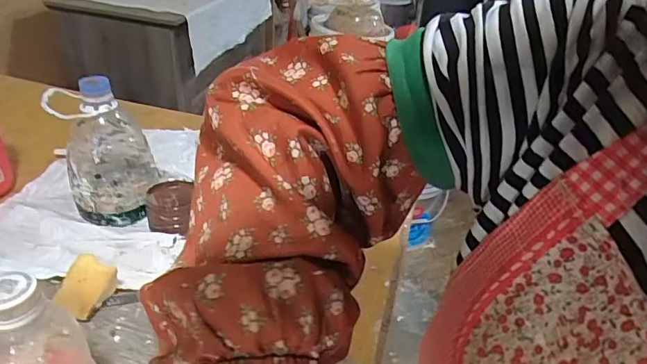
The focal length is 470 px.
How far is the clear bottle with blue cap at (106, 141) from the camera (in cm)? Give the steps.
Opposite edges: (81, 77), (131, 224)
Real size: about 19.0 cm
Apparent size = sqrt((131 - 81)^2 + (224 - 77)^2) = 155 px
Depth = focal length * real size / apparent size = 470 * 19.0 / 155 = 57.6 cm
